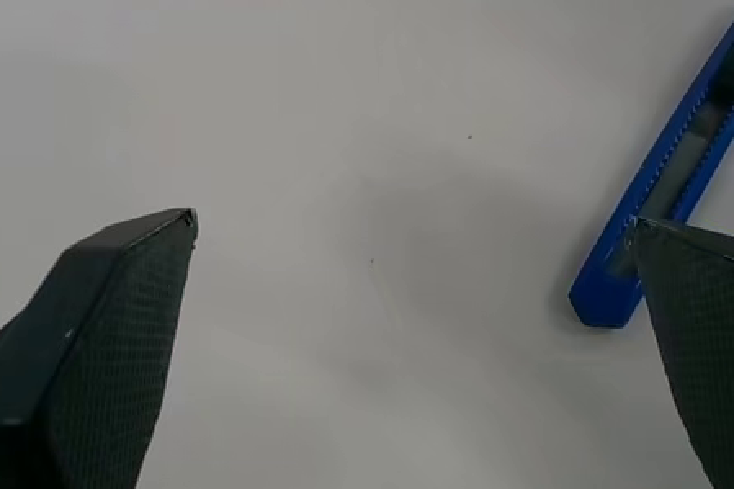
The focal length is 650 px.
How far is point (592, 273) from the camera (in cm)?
14.6
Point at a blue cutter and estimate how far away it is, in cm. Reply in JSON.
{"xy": [671, 180], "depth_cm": 15.7}
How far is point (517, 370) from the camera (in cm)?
13.7
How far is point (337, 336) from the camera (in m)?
0.147
